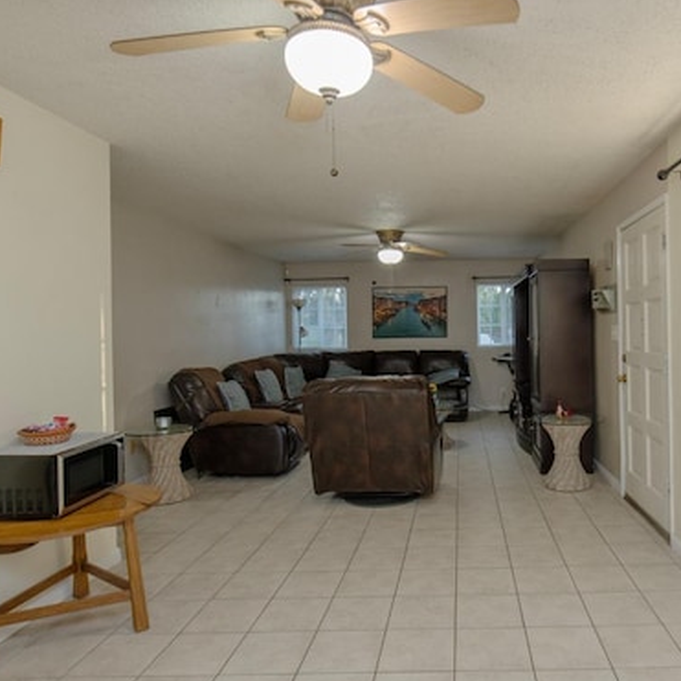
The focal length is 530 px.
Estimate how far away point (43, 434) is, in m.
2.291
